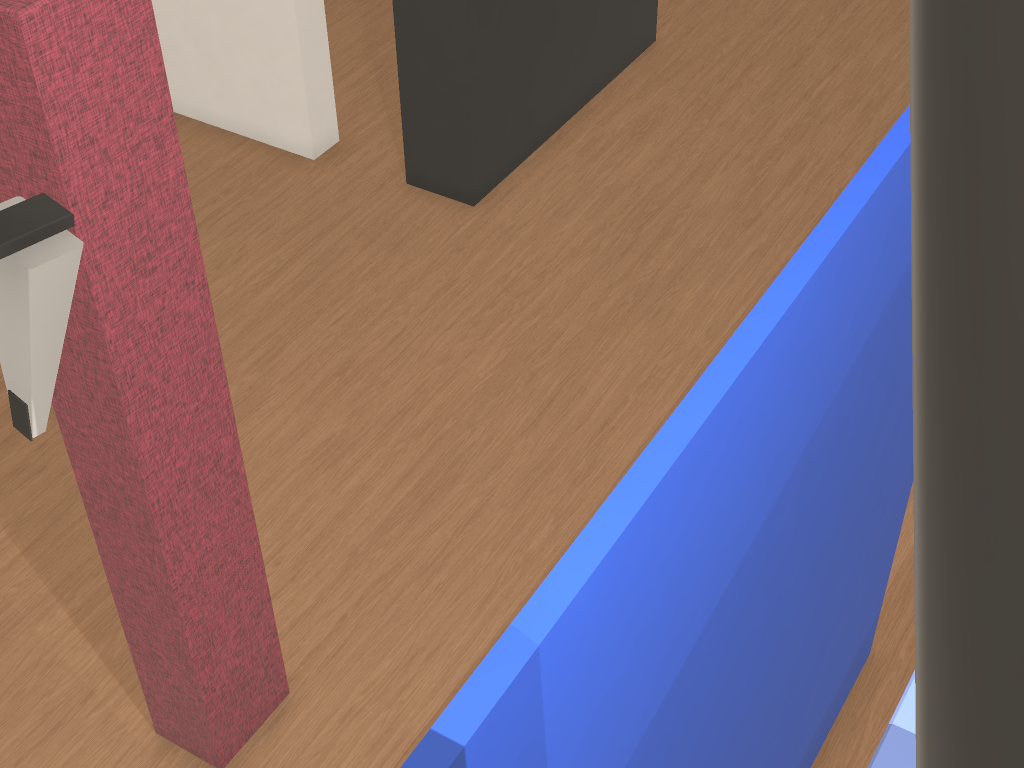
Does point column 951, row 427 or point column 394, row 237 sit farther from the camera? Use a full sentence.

Between point column 951, row 427 and point column 394, row 237, the greater distance from the camera belongs to point column 394, row 237.

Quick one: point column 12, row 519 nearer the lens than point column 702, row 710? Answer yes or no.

No

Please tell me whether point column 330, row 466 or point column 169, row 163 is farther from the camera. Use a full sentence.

Of point column 330, row 466 and point column 169, row 163, the more distant from the viewpoint is point column 330, row 466.

